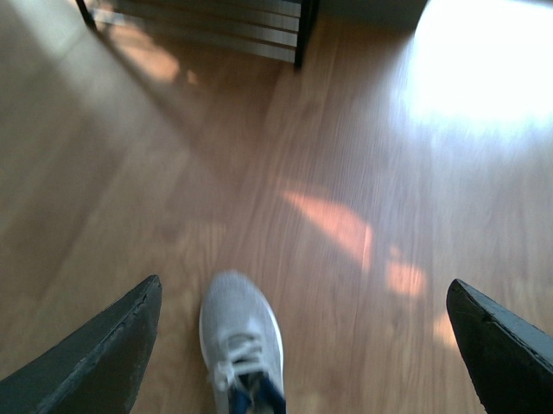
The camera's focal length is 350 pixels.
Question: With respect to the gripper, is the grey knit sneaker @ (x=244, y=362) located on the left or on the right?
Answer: Left, judging by the image.

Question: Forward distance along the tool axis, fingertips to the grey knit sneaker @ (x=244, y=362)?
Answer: Something like 18.1 cm.

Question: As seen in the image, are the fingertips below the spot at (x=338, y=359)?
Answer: No.

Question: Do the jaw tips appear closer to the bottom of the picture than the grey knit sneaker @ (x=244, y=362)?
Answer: No.

